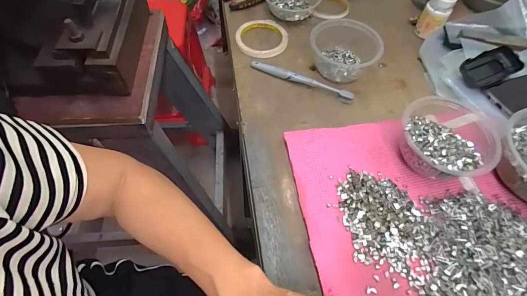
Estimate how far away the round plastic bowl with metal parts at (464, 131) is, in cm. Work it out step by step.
Edges: (399, 140), (500, 140)
Actual size across the line of sight ≈ 13.6 cm
Size in pixels = 500 - 399 = 101 px
Focal length ≈ 310 px
Distance from the camera = focal length * actual size / size in pixels = 310 * 13.6 / 101 = 41.7 cm
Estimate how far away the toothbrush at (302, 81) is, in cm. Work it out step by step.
Edges: (250, 63), (353, 98)
Actual size across the line of sight ≈ 18.4 cm
Size in pixels = sqrt((353 - 250)^2 + (98 - 63)^2) = 109 px
Distance from the camera = focal length * actual size / size in pixels = 310 * 18.4 / 109 = 52.3 cm
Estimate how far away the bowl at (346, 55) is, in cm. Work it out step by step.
Edges: (310, 45), (383, 45)
Actual size across the line of sight ≈ 12.8 cm
Size in pixels = 383 - 310 = 73 px
Distance from the camera = focal length * actual size / size in pixels = 310 * 12.8 / 73 = 54.4 cm
